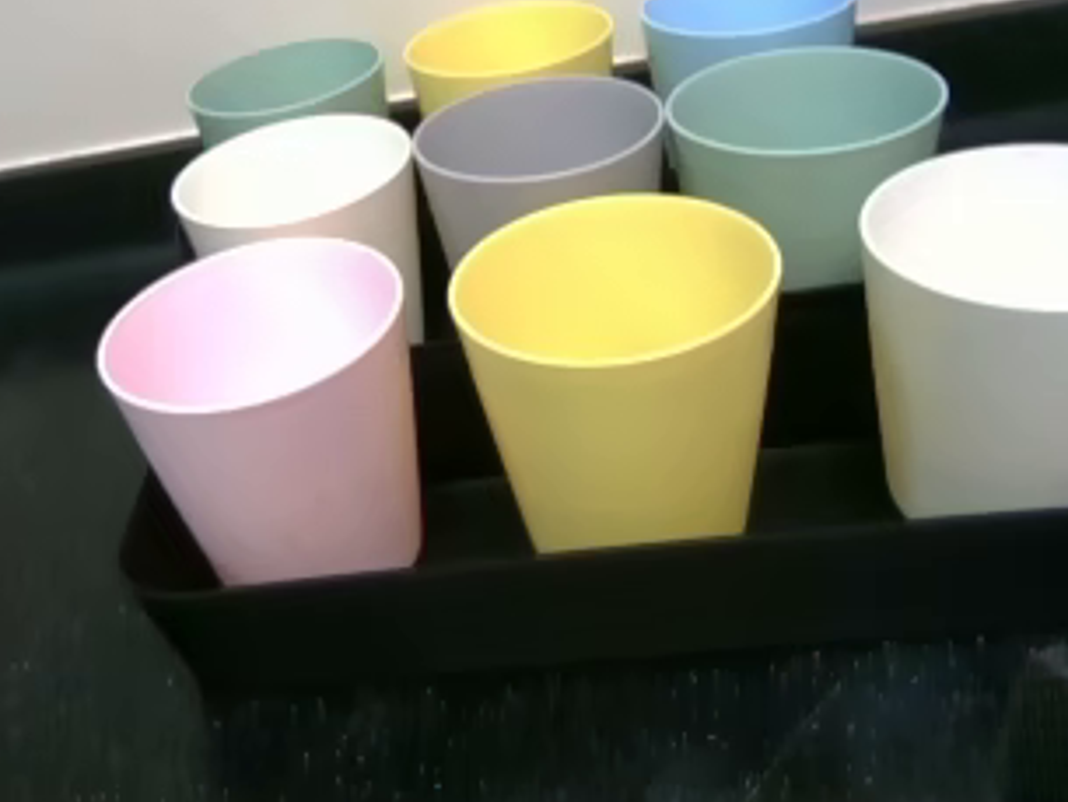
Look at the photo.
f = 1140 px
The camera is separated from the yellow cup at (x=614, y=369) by 24.1 centimeters.
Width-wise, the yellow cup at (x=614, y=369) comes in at 6.7 centimeters.
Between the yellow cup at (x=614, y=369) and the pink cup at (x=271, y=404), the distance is 7.5 centimeters.
